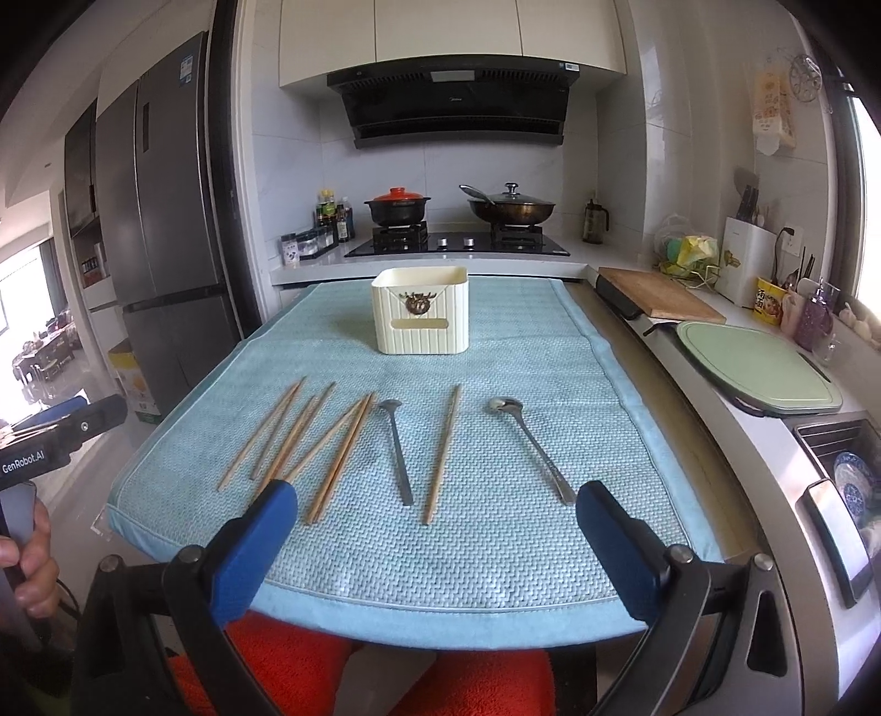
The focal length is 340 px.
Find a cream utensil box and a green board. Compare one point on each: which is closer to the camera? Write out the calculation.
Cream utensil box: at (420, 307), depth ≈ 53.7 cm
Green board: at (720, 349), depth ≈ 41.4 cm
Depths: 41.4 < 53.7
Closer: green board
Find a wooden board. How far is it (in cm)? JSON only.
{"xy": [662, 297], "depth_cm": 59.9}
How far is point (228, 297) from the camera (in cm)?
100.9
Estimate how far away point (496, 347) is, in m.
0.60
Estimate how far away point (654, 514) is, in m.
0.28
